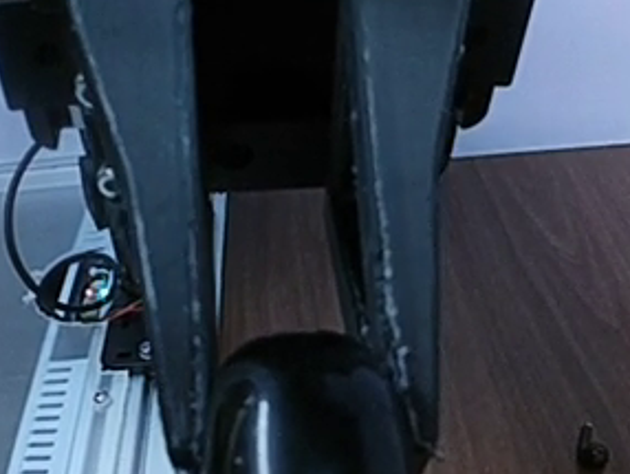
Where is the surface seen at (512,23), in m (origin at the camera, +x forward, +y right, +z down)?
(0.143, 0.040, -0.043)

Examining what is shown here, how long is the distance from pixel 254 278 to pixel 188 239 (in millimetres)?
481

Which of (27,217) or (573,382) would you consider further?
(27,217)

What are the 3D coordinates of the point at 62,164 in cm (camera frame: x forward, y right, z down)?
(70.7, -24.9, -7.0)

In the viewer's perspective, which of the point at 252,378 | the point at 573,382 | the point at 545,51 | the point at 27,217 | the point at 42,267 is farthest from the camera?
the point at 545,51

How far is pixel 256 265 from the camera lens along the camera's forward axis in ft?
1.896

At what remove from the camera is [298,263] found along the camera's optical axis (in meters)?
0.577

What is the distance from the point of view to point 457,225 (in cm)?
60.4

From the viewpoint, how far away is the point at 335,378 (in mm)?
77

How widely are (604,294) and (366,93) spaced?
1.568ft

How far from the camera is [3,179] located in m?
0.707

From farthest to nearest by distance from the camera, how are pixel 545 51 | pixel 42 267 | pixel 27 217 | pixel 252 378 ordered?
pixel 545 51 → pixel 27 217 → pixel 42 267 → pixel 252 378

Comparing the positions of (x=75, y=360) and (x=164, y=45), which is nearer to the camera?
(x=164, y=45)

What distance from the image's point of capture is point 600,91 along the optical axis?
2.372ft

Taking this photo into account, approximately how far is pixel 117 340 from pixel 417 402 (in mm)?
448

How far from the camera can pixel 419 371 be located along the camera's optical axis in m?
0.082

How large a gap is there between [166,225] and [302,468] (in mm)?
32

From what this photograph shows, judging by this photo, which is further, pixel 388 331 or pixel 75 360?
pixel 75 360

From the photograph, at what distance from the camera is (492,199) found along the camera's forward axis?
63.1 cm

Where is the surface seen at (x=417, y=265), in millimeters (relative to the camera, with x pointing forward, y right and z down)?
(86, 12, 3)

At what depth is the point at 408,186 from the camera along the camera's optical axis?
0.088m
